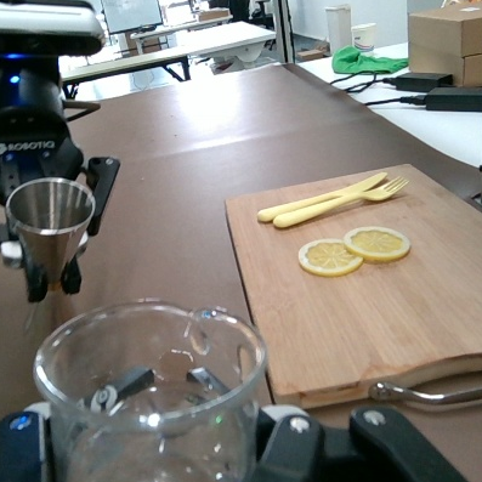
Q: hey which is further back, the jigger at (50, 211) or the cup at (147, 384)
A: the jigger
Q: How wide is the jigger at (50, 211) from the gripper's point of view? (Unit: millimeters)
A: 45 millimeters
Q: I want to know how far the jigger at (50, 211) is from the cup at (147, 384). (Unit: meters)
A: 0.159 meters
